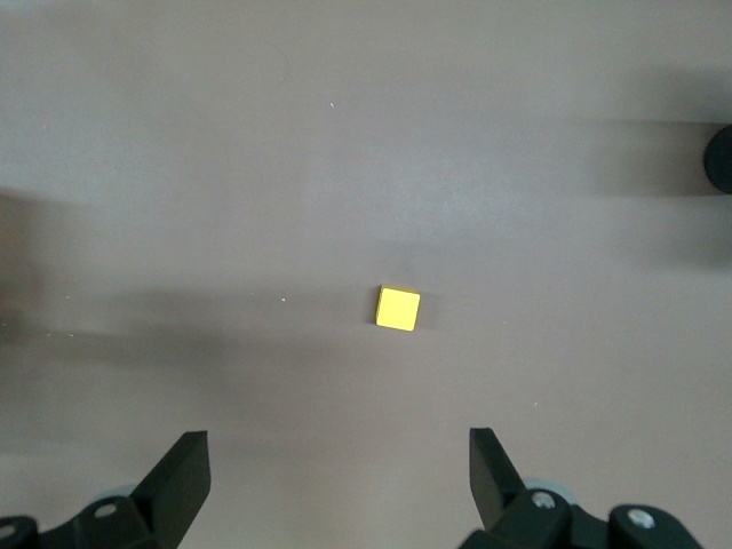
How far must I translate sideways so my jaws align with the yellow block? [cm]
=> 5.2 centimeters to the right
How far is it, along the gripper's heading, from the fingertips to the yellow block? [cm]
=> Roughly 41.0 centimeters
